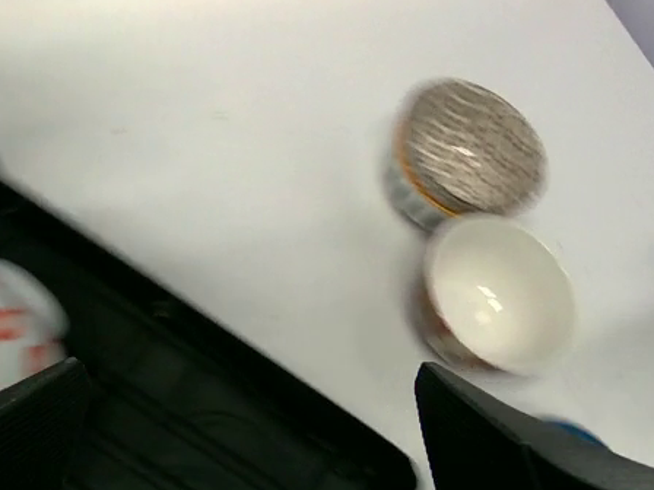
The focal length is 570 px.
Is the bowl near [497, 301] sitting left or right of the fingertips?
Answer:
right
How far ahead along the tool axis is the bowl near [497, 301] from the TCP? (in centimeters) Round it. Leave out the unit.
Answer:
21
